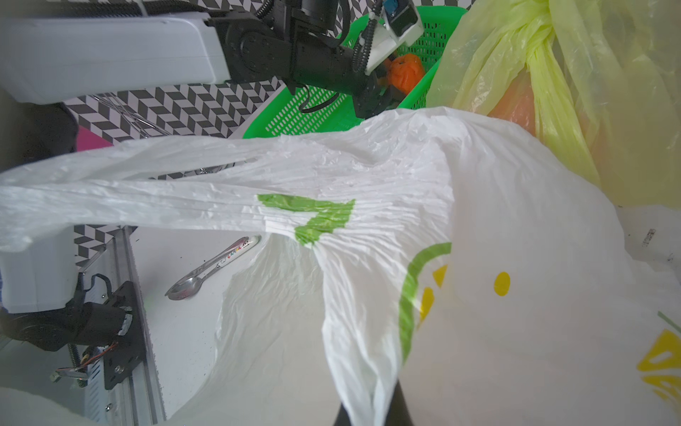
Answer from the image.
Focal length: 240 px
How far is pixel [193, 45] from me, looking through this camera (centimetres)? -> 23.8
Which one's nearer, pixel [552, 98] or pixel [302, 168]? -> pixel [302, 168]
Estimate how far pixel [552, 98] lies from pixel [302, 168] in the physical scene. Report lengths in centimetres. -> 20.6
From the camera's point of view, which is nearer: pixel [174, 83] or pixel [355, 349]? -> pixel [355, 349]
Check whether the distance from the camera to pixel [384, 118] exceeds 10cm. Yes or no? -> Yes.
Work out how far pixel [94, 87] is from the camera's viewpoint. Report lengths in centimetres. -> 22.0
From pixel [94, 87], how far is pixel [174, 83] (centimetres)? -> 6.2
